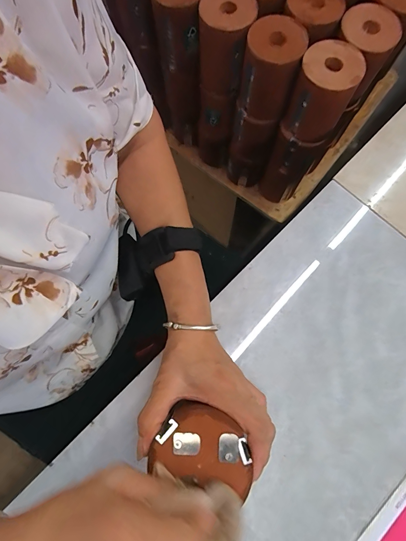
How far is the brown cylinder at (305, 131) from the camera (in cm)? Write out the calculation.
Opposite edges: (348, 43), (263, 196)
Real size ≈ 30.2 cm
Size in pixels = sqrt((348 - 263)^2 + (196 - 43)^2) = 175 px
Focal length ≈ 300 px
Distance from the camera = focal length * real size / size in pixels = 300 * 30.2 / 175 = 51.8 cm
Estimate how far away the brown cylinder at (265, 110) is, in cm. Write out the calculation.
Opposite edges: (287, 16), (229, 179)
Real size ≈ 30.2 cm
Size in pixels = sqrt((287 - 229)^2 + (179 - 16)^2) = 173 px
Distance from the camera = focal length * real size / size in pixels = 300 * 30.2 / 173 = 52.4 cm
